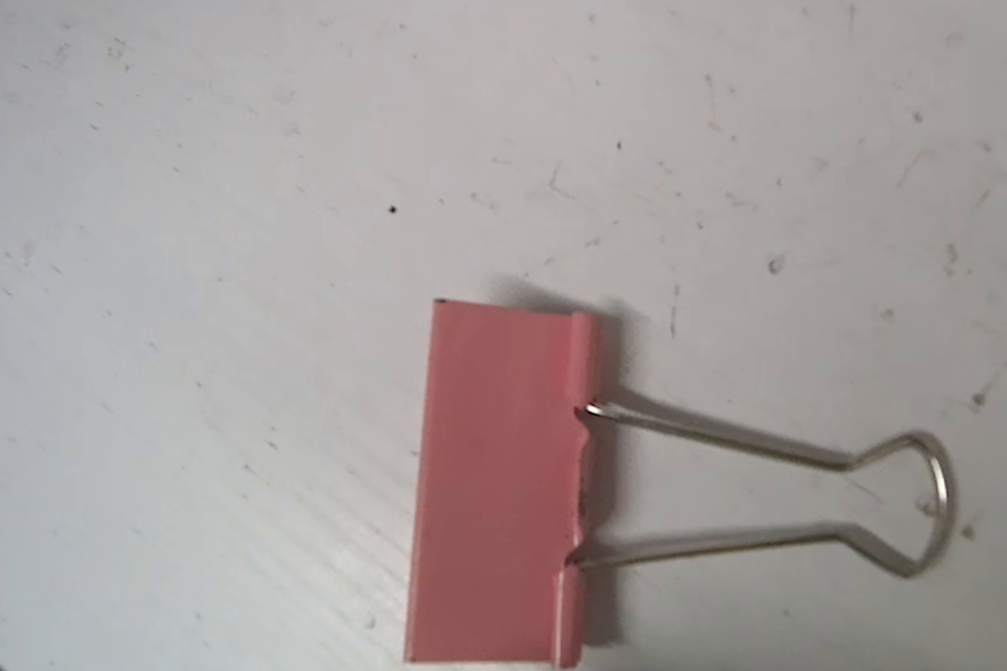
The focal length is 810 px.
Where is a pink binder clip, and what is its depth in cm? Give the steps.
Location: (514, 400)
Opposite edges: (419, 480), (953, 522)
Span in pixels = √((953 − 419)² + (522 − 480)²) = 536 px
Real span ≈ 8.1 cm
Depth = focal length × real span ÷ span in pixels = 810 × 8.1 ÷ 536 = 12.2 cm
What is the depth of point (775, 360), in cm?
13.1
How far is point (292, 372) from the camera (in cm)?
14.8
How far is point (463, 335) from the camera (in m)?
0.12
